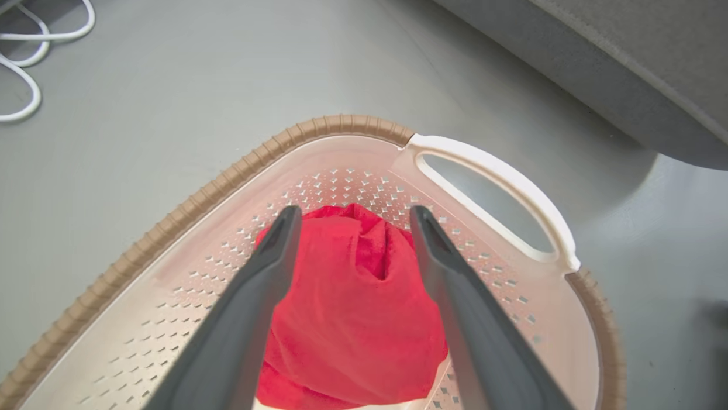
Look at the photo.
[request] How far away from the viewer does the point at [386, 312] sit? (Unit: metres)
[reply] 0.165 metres
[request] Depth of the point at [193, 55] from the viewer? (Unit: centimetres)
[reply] 34.2 centimetres
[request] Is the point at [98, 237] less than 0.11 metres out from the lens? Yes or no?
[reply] No
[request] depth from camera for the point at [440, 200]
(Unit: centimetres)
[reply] 17.7 centimetres
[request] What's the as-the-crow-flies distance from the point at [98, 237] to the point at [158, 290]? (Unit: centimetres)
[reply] 17.9 centimetres
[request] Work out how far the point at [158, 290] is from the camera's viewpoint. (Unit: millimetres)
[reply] 164 millimetres
